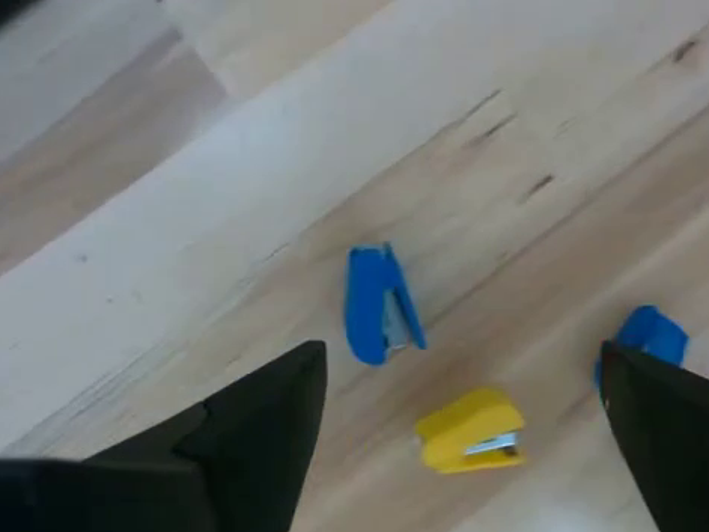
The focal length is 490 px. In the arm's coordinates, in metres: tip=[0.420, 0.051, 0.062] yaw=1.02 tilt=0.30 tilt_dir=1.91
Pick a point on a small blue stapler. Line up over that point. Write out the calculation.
Small blue stapler: at (383, 323)
Spot straight below the gripper: (419, 313)
Gap right in the image ≈ -0.013 m
Gap up in the image ≈ -0.002 m
Image right, in the arm's axes = (cos(yaw), sin(yaw)) = (cos(1.02), sin(1.02)) = (0.523, 0.852)
Image up, in the arm's axes = (-sin(yaw), cos(yaw)) = (-0.852, 0.523)
Move = gap right · image right + gap up · image up = -0.013 · (0.523, 0.852) + (-0.002) · (-0.852, 0.523) = (-0.005, -0.012) m
Target = tip + move = (0.420, 0.051) + (-0.005, -0.012) = (0.415, 0.039) m
Distance to move = √((-0.005)² + (-0.012)²) = 0.013 m
Lined up before the move (within 0.02 m)? 0.013 < 0.02, so yes
